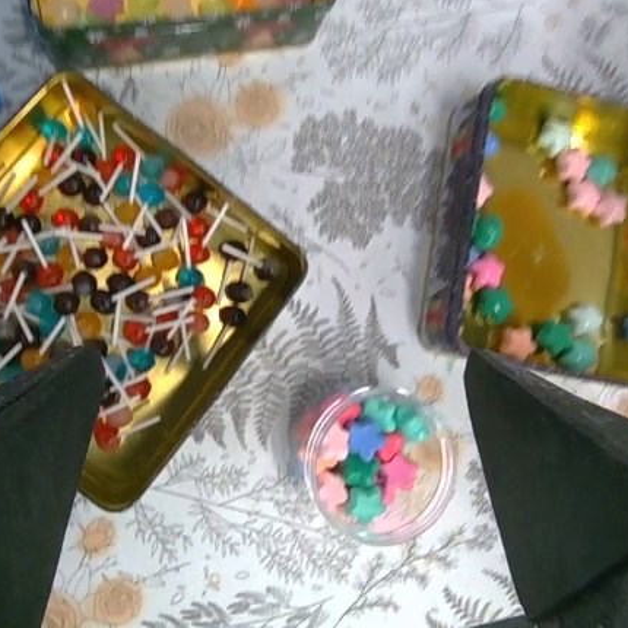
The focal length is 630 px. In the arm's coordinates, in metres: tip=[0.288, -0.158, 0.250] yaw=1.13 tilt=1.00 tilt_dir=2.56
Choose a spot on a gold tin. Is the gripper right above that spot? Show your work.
Gold tin: pixel (570, 259)
Where the gripper would land: (199, 358)
Offset right in the picture ≈ 0.251 m
Offset up in the picture ≈ 0.069 m
Picture right, in the arm's axes = (cos(yaw), sin(yaw)) = (cos(1.13), sin(1.13)) = (0.427, 0.904)
Picture up, in the arm's axes = (-sin(yaw), cos(yaw)) = (-0.904, 0.427)
Move = offset right * picture right + offset up * picture up = 0.251 * (0.427, 0.904) + 0.069 * (-0.904, 0.427) = (0.045, 0.256) m
Target = tip + move = (0.288, -0.158) + (0.045, 0.256) = (0.333, 0.098) m
Distance to move = sqrt(0.045^2 + 0.256^2) = 0.260 m
Lined up (within 0.02 m)? 0.260 >= 0.02, so no
